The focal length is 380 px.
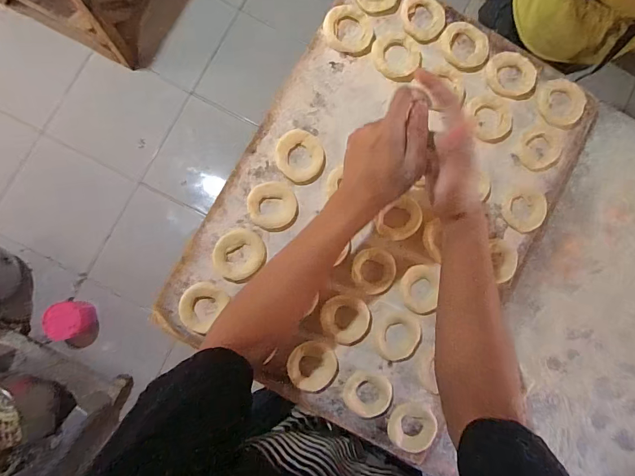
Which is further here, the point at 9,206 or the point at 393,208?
the point at 9,206

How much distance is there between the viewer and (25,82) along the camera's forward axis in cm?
137.9

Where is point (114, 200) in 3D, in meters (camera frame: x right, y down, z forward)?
(-0.765, -0.142, 1.430)

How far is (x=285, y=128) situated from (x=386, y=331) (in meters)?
0.319

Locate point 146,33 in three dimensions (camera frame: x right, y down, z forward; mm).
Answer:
(-643, -769, 1424)

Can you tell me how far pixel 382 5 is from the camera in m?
0.558

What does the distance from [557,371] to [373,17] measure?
0.604 m

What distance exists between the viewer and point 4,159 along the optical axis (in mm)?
1392

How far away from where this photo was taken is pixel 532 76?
562 millimetres

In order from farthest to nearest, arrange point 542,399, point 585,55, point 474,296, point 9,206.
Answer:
point 9,206 → point 585,55 → point 542,399 → point 474,296

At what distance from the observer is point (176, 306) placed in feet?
1.664

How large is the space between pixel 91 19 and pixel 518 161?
1.404 m

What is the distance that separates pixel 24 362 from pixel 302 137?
134.9 cm

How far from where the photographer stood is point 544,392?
57.9 cm

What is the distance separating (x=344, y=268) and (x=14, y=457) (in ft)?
3.905

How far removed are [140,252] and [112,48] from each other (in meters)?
0.746

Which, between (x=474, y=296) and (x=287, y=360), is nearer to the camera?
(x=474, y=296)

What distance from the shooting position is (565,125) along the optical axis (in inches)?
22.67

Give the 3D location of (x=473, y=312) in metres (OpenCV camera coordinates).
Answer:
(0.169, 0.080, 0.410)

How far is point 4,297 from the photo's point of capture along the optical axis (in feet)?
3.975

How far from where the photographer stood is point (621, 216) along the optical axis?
60.5 centimetres

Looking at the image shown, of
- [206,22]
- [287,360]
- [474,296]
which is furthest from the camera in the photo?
[206,22]

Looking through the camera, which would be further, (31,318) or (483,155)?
(31,318)
